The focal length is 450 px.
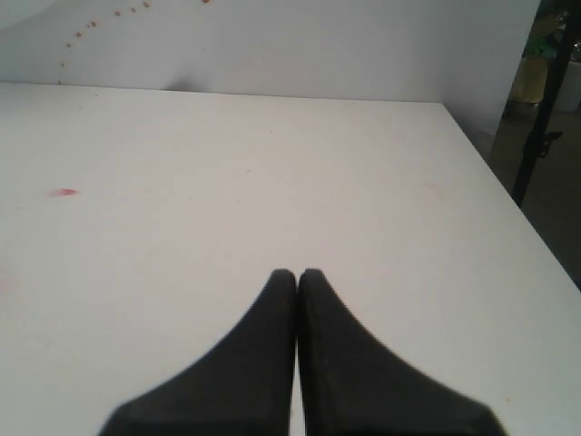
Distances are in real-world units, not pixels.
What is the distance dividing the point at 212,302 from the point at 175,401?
0.283 m

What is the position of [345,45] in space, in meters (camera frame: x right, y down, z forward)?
(0.085, -0.234, 0.686)

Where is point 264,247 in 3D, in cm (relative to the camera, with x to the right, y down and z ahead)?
(-2.2, 4.2, 39.1)

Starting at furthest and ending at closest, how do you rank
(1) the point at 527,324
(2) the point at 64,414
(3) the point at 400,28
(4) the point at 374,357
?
1. (3) the point at 400,28
2. (1) the point at 527,324
3. (2) the point at 64,414
4. (4) the point at 374,357

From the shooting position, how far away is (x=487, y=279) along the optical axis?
1.211 feet

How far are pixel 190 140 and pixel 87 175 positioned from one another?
13.5 cm

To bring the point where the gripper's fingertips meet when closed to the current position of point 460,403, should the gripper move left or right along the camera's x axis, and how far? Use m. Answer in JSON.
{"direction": "right", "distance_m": 0.020}

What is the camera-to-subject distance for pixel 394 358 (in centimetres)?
7.4

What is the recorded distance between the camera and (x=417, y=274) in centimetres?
36.9

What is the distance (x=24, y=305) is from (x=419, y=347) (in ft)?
0.920

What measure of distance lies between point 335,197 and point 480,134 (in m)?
0.410

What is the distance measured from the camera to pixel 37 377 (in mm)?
275

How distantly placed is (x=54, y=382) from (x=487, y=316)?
0.974 feet

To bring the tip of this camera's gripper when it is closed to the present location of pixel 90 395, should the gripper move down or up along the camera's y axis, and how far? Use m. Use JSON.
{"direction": "down", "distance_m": 0.082}

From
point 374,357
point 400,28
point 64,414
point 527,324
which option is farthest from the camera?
point 400,28

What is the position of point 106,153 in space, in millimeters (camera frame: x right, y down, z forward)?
(-215, -54, 528)

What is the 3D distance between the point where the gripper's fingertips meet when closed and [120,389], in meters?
0.200

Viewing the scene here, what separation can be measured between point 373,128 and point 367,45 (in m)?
0.147

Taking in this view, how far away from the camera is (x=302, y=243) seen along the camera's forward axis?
39.6 cm

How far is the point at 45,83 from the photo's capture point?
0.729 metres

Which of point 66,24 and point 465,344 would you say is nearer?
point 465,344

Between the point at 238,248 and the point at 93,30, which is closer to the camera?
the point at 238,248

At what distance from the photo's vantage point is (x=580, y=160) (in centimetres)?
207.2

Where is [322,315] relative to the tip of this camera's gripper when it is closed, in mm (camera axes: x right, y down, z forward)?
(5, -10, -30)

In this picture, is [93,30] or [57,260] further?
[93,30]

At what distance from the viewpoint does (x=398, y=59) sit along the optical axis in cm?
69.3

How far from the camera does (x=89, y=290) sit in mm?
339
